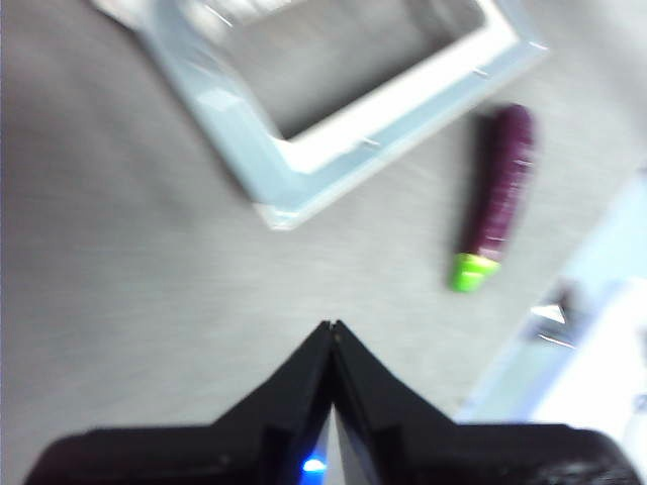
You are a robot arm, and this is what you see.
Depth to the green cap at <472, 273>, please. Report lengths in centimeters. The green cap at <472, 273> has a depth from the camera of 34.4 cm.
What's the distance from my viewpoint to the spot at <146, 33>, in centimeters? The depth of the spot at <146, 33> is 25.7 cm.
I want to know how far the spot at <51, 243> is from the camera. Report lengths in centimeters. The camera is separated from the spot at <51, 243> by 24.5 cm.
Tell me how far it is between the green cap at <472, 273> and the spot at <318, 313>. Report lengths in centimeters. The real-world distance between the green cap at <472, 273> and the spot at <318, 313> is approximately 12.3 cm.
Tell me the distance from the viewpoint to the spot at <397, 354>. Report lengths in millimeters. In this image, the depth of the spot at <397, 354> is roughly 327 mm.
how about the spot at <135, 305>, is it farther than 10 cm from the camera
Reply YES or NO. YES
